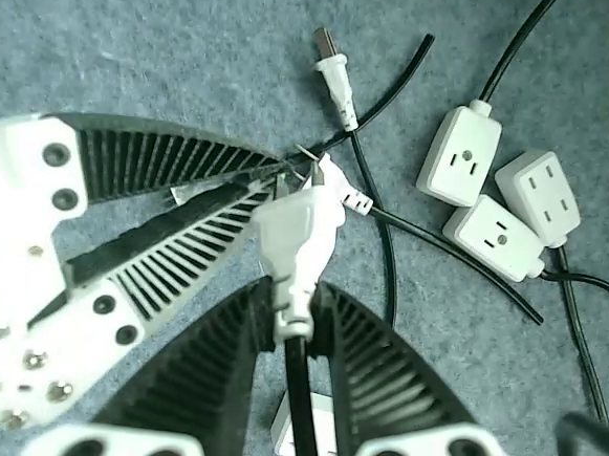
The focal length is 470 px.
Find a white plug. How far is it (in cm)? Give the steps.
Location: (453, 173)
Edge pixels: (442, 200), (482, 102)
Size in the image = √((482 − 442)² + (200 − 102)²) = 106 px
Actual size ≈ 5.7 cm
Distance from the camera = focal length × actual size ÷ size in the image = 470 × 5.7 ÷ 106 = 25.3 cm
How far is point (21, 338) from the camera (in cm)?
11.2
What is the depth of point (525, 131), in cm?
27.6
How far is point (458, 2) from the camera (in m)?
0.264
